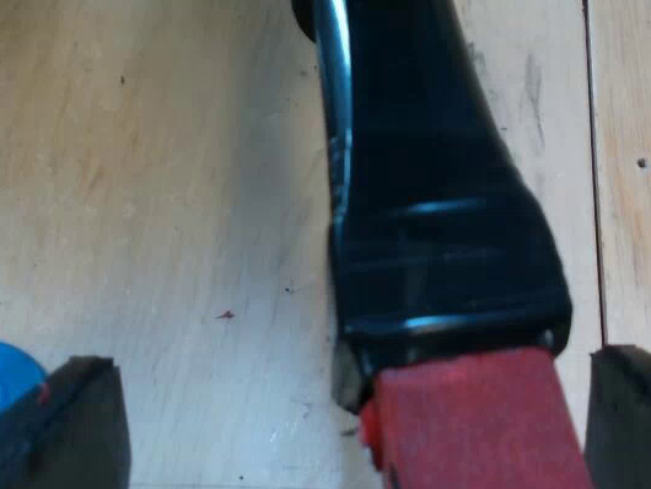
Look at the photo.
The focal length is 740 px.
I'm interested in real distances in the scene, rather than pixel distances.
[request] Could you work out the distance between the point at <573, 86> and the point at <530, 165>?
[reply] 1.5 in
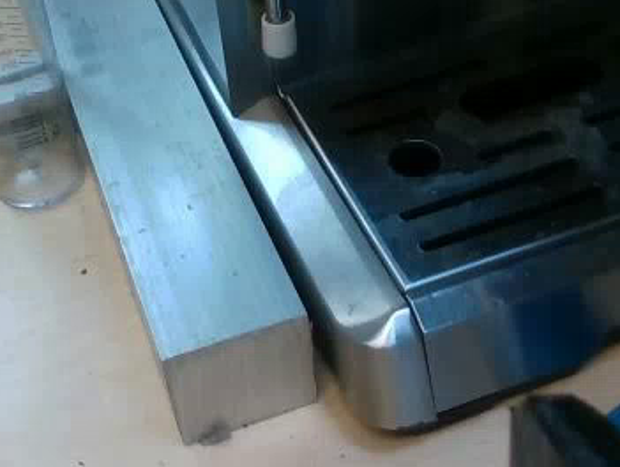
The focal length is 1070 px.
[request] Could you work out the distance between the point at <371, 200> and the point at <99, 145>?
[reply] 4.5 in
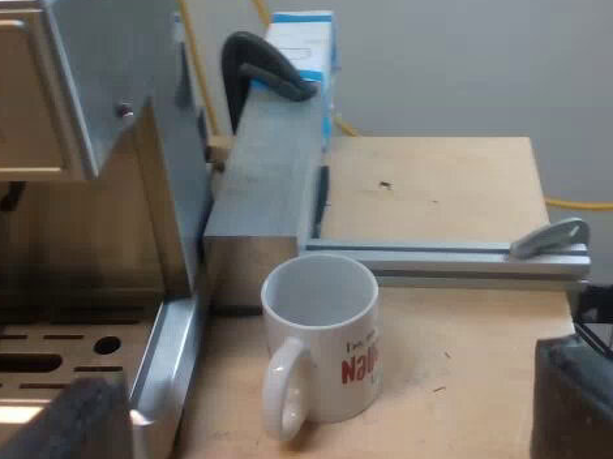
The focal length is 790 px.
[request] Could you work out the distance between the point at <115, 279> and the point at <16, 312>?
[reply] 3.0 in
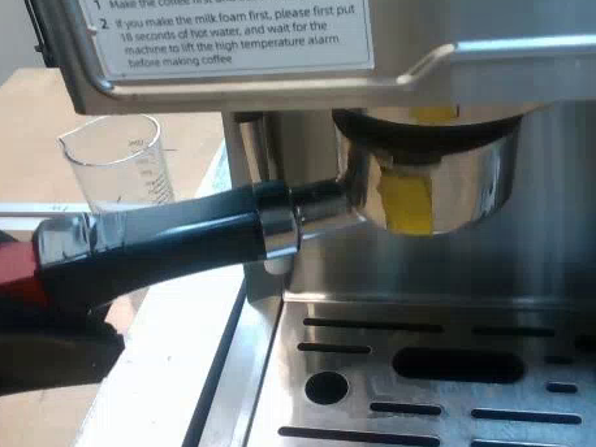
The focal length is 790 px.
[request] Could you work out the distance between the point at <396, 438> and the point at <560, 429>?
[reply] 2.5 in
